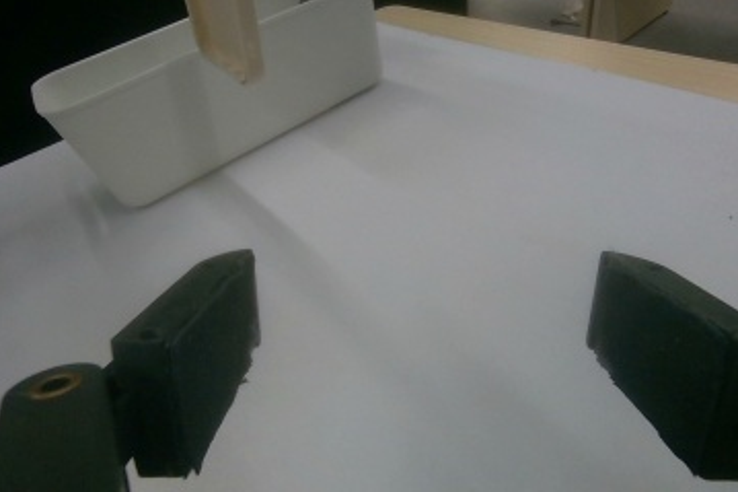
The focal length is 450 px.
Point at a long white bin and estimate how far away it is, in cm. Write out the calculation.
Position in the image: (159, 118)
Endpoints: (75, 148), (375, 24)
Span in the image = sqrt((375 - 75)**2 + (148 - 24)**2) = 325 px
Physical span ~ 26.1 cm
Distance from the camera = focal length * physical span / span in the image = 450 * 26.1 / 325 = 36.1 cm
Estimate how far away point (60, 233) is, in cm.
35.9
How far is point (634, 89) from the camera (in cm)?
34.4
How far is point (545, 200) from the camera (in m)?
0.279
